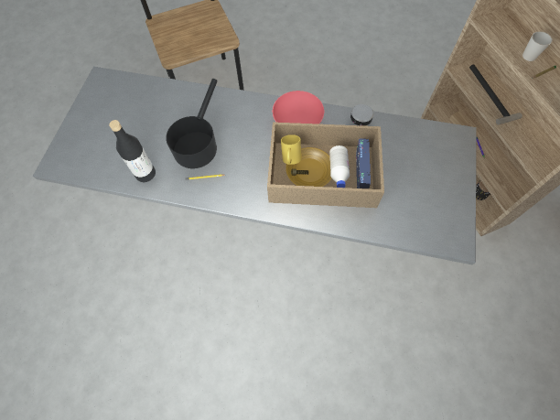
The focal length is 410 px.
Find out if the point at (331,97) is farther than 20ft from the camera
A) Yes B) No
B)
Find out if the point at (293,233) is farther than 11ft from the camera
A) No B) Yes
A)
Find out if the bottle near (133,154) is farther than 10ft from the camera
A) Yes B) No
B)
